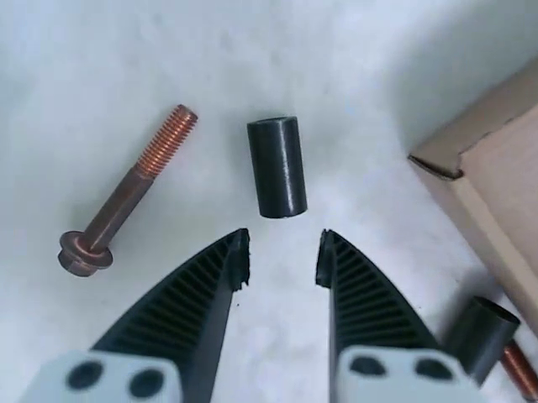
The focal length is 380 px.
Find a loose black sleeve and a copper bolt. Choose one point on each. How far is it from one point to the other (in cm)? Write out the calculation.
Loose black sleeve: pixel (277, 165), depth: about 14.3 cm
Copper bolt: pixel (127, 201), depth: about 15.2 cm
Offset across the image: about 6.2 cm
Depth offset = 15.2 - 14.3 = 0.9 cm
Distance = sqrt(offset across the image^2 + depth offset^2) = sqrt(6.2^2 + 0.9^2) = 6.3 cm
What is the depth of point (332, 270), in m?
0.116
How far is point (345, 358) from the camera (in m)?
0.078
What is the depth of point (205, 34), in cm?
14.6
